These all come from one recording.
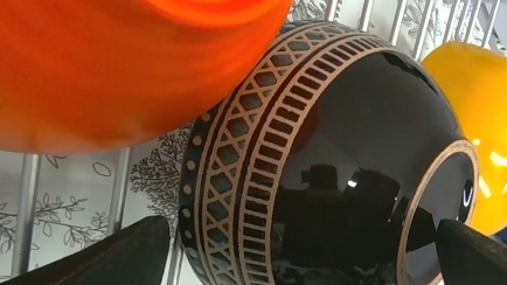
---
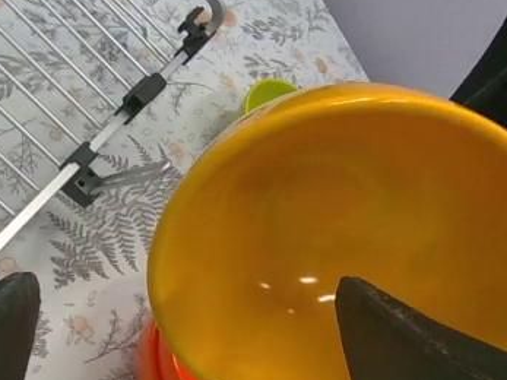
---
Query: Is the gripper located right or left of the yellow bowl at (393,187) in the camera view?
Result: left
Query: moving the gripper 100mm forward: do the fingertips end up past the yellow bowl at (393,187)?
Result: yes
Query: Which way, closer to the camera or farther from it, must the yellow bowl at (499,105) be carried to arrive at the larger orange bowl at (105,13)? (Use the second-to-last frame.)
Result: closer
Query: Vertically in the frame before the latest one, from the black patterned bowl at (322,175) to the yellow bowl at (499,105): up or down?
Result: up
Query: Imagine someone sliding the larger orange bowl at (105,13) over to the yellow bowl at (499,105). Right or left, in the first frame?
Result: right
